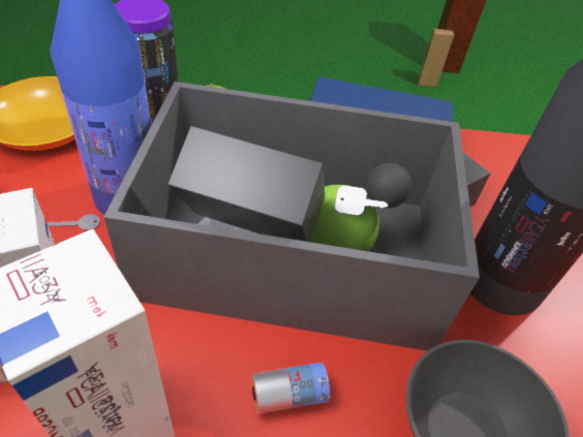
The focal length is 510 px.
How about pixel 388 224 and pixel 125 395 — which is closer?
pixel 125 395

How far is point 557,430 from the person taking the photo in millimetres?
407

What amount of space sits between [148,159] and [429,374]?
317 millimetres

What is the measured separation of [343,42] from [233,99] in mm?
1881

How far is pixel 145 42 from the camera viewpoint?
57.4 cm

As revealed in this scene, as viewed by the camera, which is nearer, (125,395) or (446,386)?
(125,395)

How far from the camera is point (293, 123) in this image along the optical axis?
0.554m

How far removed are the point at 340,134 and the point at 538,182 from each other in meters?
0.208

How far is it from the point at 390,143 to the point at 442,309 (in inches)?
7.83

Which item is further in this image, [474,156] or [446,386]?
[474,156]

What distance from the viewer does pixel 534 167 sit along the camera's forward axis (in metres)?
0.422

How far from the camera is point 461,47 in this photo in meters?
2.096

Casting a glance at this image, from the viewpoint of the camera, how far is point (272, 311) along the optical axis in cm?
47.6

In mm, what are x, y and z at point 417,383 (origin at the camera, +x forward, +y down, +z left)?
(435, 140, -106)

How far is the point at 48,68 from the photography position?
77.63 inches

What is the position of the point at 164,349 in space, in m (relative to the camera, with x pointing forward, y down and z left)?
(0.466, 0.120, 0.116)

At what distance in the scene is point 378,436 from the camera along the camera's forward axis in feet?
1.410
